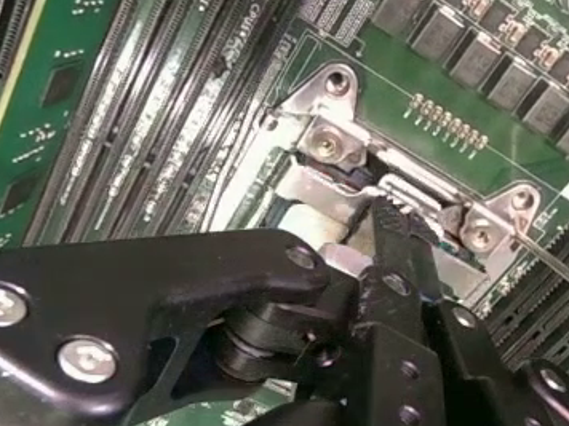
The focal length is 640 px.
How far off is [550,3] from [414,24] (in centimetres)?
3.0

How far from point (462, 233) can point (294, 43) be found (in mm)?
62

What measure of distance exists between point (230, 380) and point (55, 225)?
0.285ft

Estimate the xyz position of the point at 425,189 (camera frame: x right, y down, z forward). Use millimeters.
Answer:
(34, -6, 152)

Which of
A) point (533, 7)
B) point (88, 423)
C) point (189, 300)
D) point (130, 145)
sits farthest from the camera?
point (130, 145)

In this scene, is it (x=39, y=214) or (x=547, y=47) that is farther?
(x=39, y=214)

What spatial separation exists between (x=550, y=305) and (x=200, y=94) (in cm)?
10.9

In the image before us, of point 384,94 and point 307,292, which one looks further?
point 384,94

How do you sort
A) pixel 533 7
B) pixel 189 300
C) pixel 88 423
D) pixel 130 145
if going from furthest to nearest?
pixel 130 145, pixel 533 7, pixel 189 300, pixel 88 423

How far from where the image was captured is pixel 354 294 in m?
0.120

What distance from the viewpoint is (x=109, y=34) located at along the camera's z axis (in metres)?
0.146

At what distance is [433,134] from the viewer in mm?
153

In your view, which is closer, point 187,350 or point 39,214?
point 187,350

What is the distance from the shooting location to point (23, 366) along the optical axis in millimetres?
65

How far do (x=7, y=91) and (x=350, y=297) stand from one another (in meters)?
0.074

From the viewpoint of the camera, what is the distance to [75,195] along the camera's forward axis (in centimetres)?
16.7

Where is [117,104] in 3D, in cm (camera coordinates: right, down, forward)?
(-3.9, -2.5, 15.6)

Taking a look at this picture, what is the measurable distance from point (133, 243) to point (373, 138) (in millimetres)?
74

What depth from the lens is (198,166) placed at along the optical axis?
0.162m

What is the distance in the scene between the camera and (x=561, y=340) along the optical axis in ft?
0.572

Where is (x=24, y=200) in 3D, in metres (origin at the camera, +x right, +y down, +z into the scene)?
(-0.061, -0.003, 0.158)

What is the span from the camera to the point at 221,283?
9.6 cm

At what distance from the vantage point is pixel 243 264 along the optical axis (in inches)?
4.07
